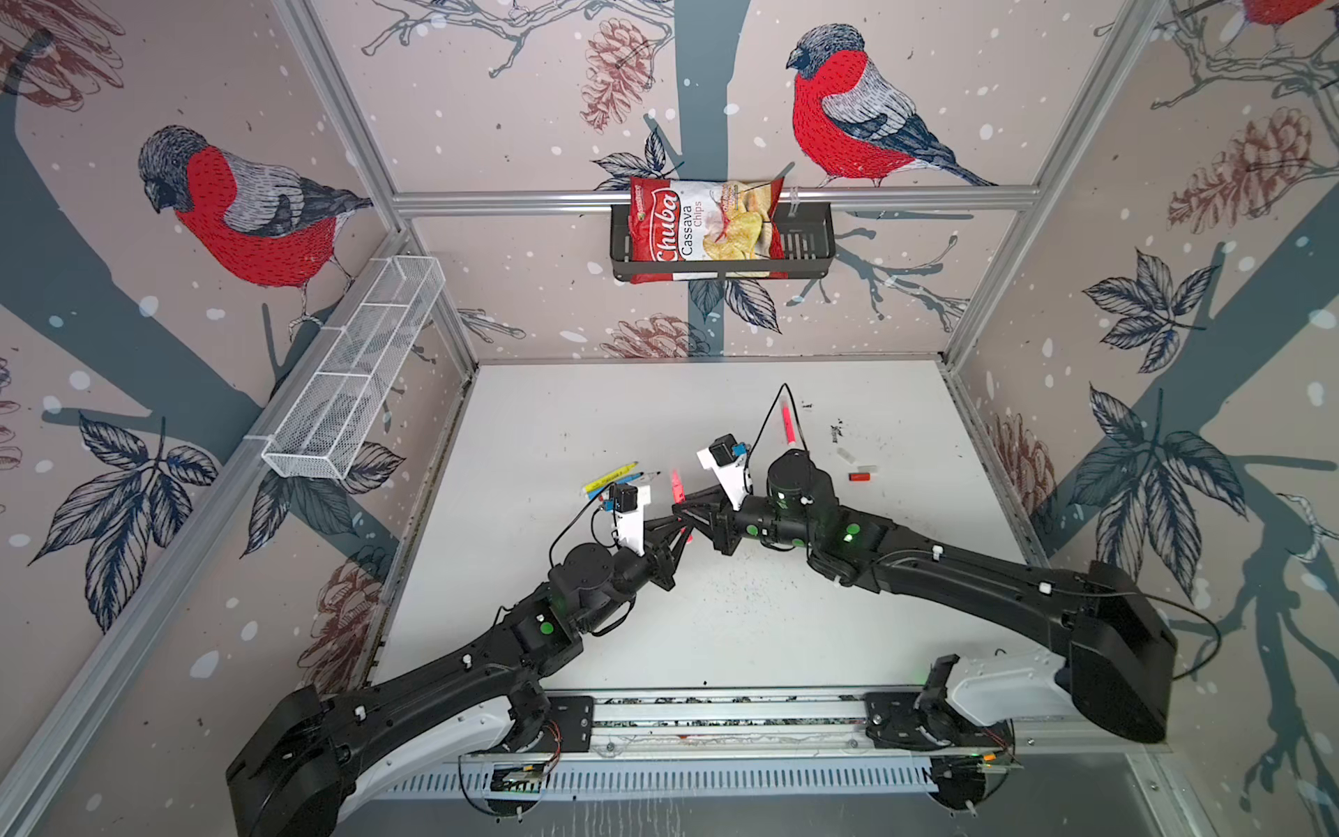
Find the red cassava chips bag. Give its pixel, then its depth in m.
(669, 219), 0.891 m
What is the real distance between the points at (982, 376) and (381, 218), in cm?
129.8
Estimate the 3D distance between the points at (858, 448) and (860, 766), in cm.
56.1
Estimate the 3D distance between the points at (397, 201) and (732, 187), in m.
0.615
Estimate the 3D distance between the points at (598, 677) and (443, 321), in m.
0.824
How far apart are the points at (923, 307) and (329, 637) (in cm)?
131.2
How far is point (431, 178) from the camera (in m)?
0.915
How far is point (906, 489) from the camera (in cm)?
100.7
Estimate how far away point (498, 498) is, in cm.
98.9
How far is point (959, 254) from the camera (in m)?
1.060
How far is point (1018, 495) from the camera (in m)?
1.033
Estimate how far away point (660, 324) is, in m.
1.208
